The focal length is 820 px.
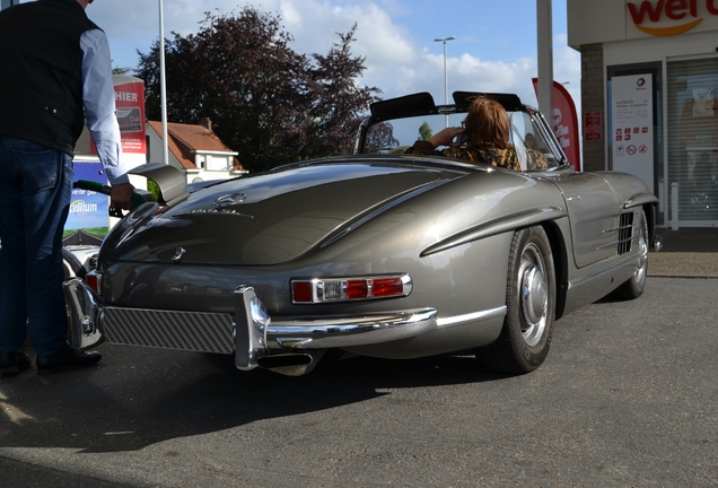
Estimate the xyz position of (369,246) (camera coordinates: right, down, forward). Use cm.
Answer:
(4, 1, 295)

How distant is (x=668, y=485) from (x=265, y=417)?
1478 mm

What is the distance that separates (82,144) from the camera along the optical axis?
60.1ft

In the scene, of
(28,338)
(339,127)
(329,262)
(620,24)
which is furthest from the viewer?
(339,127)

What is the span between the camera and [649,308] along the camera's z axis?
534 cm

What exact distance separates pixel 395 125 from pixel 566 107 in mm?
6406

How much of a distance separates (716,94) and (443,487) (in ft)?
37.9

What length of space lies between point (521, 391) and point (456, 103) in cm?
199

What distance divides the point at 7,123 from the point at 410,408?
7.20 feet

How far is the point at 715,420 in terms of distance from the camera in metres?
2.95

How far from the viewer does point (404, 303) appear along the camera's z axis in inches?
116

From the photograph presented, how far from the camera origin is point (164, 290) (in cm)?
307

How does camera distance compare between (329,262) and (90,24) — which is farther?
(90,24)

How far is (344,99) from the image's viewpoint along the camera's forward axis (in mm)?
42594

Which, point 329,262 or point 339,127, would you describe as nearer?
point 329,262

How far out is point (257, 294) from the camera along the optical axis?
9.57 ft

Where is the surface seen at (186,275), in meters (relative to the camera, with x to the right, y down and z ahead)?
(-0.63, 0.11, 3.03)

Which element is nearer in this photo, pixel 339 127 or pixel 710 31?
pixel 710 31

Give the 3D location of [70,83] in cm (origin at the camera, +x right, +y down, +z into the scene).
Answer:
(-134, -75, 383)

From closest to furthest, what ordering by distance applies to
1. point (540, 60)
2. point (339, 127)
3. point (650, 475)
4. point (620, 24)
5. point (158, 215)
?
point (650, 475), point (158, 215), point (540, 60), point (620, 24), point (339, 127)

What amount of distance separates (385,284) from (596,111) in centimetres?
1094

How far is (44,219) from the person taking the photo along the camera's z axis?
12.4ft

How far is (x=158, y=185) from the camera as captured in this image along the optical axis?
3695mm
